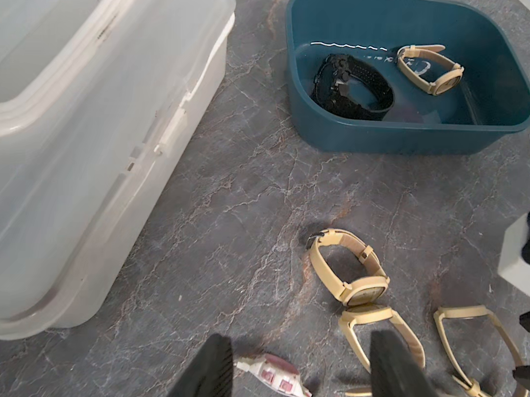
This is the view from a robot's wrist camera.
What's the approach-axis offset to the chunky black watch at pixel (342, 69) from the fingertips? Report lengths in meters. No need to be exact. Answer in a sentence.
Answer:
The forward distance from the fingertips along the gripper's axis to the chunky black watch at pixel (342, 69) is 0.27 meters.
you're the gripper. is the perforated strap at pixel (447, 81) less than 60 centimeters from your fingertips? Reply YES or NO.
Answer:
YES
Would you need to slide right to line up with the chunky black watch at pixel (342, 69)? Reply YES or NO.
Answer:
YES
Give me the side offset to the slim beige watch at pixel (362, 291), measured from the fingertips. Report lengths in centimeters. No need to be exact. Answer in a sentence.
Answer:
The side-to-side move that centers the gripper on the slim beige watch at pixel (362, 291) is 5 centimeters to the right.
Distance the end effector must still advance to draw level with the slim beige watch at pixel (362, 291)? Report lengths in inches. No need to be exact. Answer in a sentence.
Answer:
The gripper's remaining advance to be level with the slim beige watch at pixel (362, 291) is 5 inches.
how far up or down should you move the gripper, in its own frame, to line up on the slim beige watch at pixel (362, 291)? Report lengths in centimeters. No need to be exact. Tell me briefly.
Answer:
You'd move 10 centimeters down.
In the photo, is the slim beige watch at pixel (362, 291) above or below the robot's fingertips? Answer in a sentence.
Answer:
In the photo, the slim beige watch at pixel (362, 291) is above the robot's fingertips.
